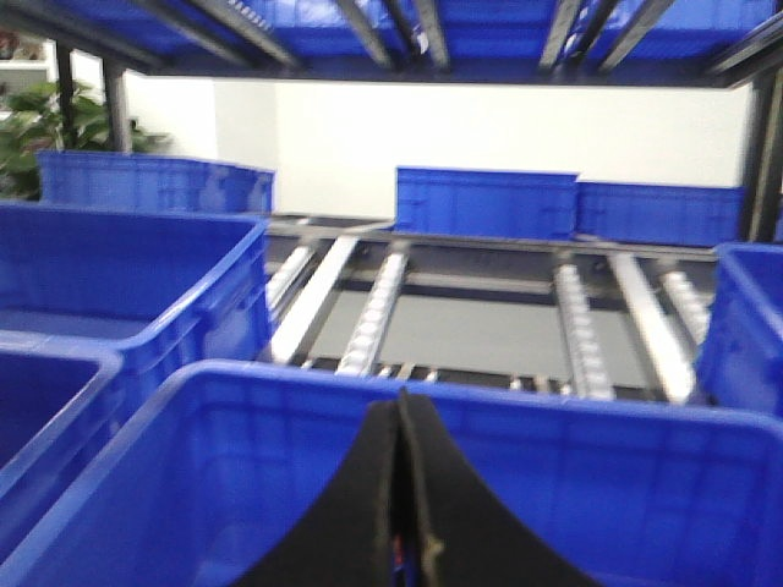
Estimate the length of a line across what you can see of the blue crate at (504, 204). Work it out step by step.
True size ≈ 42.9 cm
Opposite edges: (398, 200), (575, 207)
Size in pixels = √((575 − 398)² + (207 − 200)²) = 177 px
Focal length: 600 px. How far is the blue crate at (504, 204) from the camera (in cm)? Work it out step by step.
Depth = focal length × true size ÷ size in pixels = 600 × 42.9 ÷ 177 = 145.4 cm
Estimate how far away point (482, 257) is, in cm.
111.0
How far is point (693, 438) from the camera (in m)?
0.409
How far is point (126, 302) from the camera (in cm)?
84.6
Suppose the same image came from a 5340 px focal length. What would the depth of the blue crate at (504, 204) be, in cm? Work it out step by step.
Depth = focal length × true size ÷ size in pixels = 5340 × 42.9 ÷ 177 = 1294.3 cm
